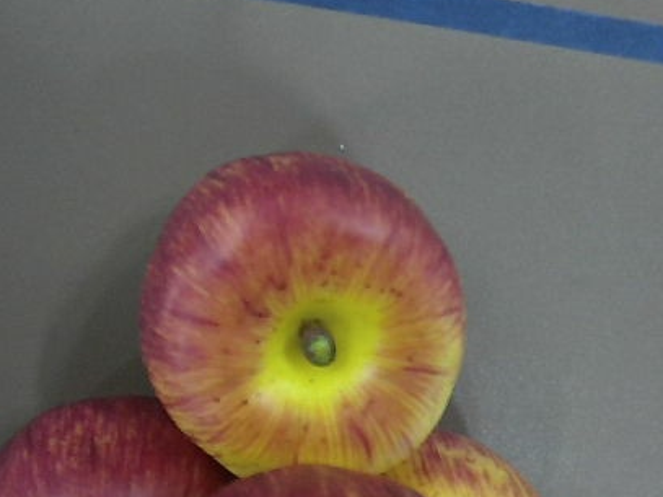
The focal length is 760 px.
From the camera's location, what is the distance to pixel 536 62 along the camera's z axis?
0.660ft

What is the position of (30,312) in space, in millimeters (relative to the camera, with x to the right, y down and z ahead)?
(-78, 17, 192)

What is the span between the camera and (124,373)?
19.8cm

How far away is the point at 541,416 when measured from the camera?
219 millimetres

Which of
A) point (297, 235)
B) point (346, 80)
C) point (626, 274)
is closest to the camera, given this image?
point (297, 235)

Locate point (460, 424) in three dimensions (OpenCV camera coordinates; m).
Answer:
(0.035, 0.049, 0.215)

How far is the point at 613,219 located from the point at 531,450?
0.223 ft

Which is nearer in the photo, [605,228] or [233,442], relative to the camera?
[233,442]

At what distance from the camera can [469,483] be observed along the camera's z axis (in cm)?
16.6

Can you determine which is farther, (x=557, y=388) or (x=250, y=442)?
(x=557, y=388)

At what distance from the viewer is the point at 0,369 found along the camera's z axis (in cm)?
19.3

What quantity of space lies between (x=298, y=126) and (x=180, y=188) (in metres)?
0.035

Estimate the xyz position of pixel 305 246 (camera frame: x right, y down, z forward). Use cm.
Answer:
(-0.5, 0.0, 13.8)

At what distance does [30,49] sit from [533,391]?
16.2 centimetres

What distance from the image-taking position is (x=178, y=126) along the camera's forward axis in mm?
190

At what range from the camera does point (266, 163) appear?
0.146 meters

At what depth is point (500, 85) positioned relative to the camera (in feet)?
0.659

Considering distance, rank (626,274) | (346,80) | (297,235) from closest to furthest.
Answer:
(297,235) → (346,80) → (626,274)

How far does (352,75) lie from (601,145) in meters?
0.070

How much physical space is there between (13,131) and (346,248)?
9.8 cm

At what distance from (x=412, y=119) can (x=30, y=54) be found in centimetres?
9.8

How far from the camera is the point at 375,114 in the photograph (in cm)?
19.7
